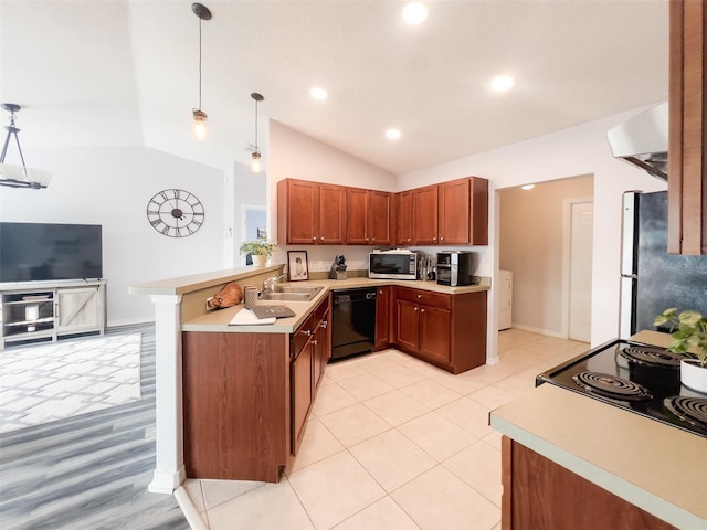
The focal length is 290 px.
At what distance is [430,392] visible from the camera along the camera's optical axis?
9.02ft

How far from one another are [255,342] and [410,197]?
3.04m

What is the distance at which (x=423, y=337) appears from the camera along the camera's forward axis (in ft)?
11.2

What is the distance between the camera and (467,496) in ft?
5.23

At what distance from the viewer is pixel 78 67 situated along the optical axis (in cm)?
270

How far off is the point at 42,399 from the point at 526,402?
12.3 feet

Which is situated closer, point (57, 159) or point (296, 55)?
point (296, 55)

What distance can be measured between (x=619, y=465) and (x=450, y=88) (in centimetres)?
263

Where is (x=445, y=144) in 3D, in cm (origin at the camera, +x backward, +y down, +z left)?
(-338, -140, -107)

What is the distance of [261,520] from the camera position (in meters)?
1.45

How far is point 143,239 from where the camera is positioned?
507 centimetres

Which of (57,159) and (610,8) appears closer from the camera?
(610,8)

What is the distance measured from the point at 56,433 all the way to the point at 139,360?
1.43 m

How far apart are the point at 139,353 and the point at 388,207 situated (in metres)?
3.77

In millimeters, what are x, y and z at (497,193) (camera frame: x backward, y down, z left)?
(-3412, -833, -1685)

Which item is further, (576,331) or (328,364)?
(576,331)

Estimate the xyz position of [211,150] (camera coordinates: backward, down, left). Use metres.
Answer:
(-4.91, -1.92, 2.39)

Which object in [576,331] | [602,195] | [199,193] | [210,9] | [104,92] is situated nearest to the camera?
[210,9]

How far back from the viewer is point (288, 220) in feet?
11.1

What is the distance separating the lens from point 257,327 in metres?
1.64

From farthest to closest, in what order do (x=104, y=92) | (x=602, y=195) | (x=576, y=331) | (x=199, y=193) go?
(x=199, y=193) → (x=576, y=331) → (x=104, y=92) → (x=602, y=195)

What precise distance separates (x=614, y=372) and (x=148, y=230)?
20.2 feet

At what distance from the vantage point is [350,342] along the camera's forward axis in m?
3.44
